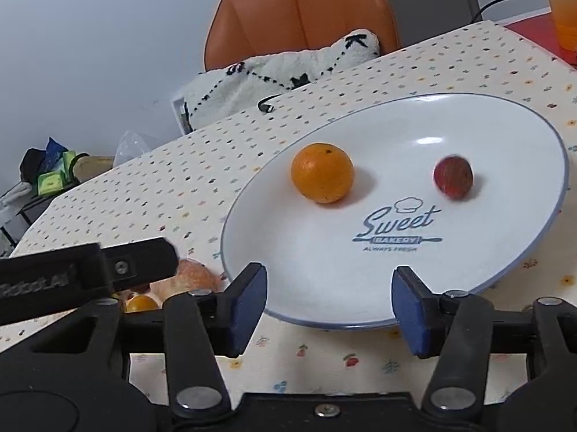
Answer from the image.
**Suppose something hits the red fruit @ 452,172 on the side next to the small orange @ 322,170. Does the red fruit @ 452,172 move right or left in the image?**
Right

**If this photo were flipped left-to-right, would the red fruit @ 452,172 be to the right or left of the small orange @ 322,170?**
Left

